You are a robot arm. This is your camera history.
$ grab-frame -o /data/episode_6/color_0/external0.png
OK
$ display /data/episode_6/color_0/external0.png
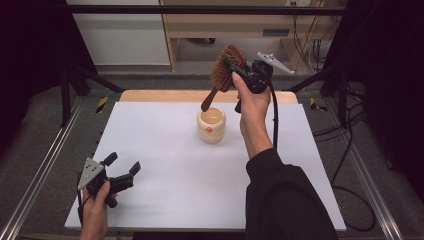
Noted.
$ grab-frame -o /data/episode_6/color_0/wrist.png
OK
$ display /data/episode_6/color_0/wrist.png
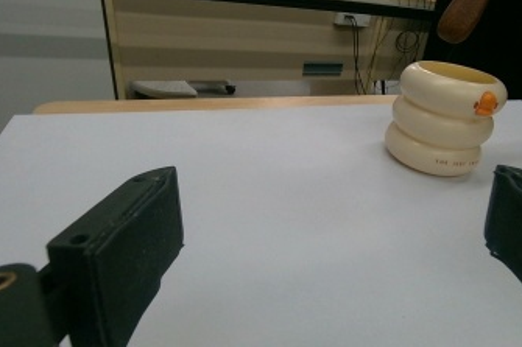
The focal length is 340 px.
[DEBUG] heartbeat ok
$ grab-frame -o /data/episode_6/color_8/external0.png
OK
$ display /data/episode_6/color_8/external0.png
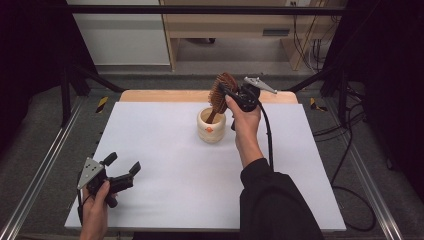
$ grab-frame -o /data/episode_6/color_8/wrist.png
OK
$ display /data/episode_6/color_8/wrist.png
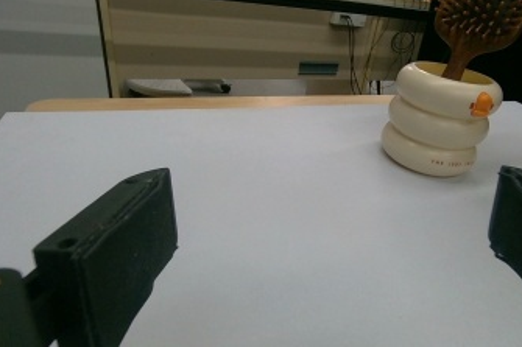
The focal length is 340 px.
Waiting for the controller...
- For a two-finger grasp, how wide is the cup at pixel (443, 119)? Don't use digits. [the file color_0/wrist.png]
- Ten centimetres.
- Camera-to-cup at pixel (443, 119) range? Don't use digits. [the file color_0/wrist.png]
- Thirty-two centimetres.
